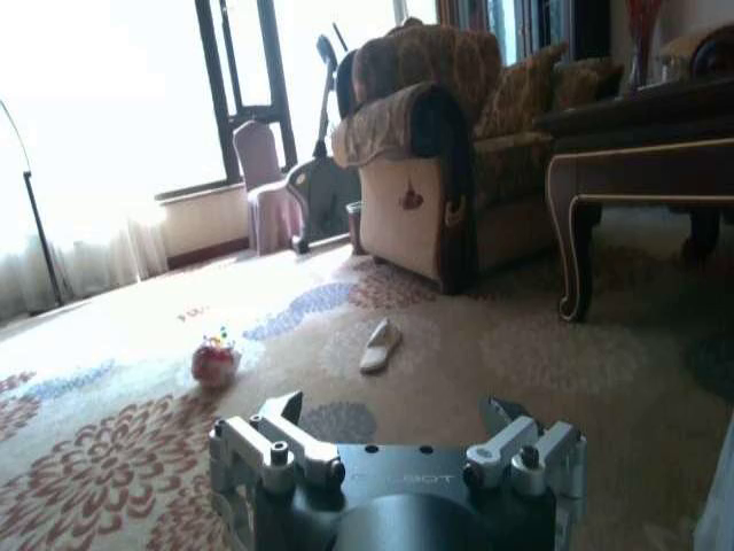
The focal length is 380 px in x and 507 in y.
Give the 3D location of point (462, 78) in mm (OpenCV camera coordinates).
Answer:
(507, -851, 2099)

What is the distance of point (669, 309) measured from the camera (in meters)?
1.149

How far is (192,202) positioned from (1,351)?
1675 mm

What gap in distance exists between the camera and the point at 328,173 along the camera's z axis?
312.2 centimetres

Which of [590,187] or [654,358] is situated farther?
[590,187]

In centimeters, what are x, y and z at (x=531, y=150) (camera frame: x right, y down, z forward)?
(68.1, -41.6, 159.9)

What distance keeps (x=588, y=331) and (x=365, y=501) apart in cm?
121.5

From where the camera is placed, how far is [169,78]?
11.057 ft

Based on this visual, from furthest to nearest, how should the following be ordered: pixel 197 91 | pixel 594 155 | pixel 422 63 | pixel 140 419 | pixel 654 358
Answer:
pixel 197 91 > pixel 422 63 > pixel 140 419 > pixel 594 155 > pixel 654 358

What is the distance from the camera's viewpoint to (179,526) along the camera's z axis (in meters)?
0.769

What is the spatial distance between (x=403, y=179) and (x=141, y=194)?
2.629 metres

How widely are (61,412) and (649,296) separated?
2.059 m

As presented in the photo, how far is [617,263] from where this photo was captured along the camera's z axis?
1549 millimetres

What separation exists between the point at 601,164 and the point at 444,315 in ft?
2.094

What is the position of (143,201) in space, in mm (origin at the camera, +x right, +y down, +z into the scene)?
(-2000, -520, 3260)

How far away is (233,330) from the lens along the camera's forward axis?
1734 millimetres

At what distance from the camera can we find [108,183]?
3.143 m

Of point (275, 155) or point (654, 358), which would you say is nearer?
point (654, 358)

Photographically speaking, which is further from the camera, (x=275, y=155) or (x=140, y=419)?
(x=275, y=155)

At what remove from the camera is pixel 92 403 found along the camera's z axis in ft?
4.391

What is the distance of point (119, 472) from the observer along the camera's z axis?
0.966 metres

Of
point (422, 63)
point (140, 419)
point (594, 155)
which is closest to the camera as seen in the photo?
point (594, 155)

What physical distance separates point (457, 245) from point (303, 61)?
3043mm
